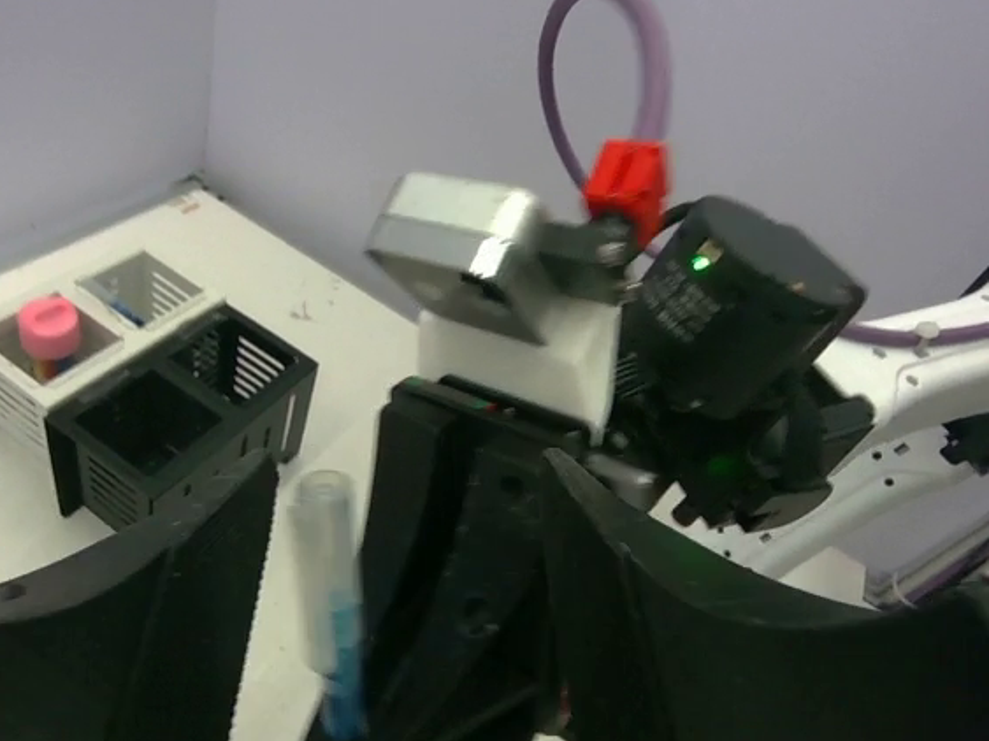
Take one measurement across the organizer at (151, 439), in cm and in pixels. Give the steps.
Real size ≈ 23.4 cm
Edge pixels: (60, 507), (298, 352)
Size in pixels = √((298 − 60)² + (507 − 352)²) = 284 px
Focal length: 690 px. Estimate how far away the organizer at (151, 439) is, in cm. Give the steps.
Depth = focal length × real size ÷ size in pixels = 690 × 23.4 ÷ 284 = 56.9 cm
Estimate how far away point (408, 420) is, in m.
0.18
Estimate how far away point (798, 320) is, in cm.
20.3
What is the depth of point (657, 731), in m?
0.07
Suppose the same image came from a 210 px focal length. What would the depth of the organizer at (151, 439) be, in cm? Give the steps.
Depth = focal length × real size ÷ size in pixels = 210 × 23.4 ÷ 284 = 17.3 cm
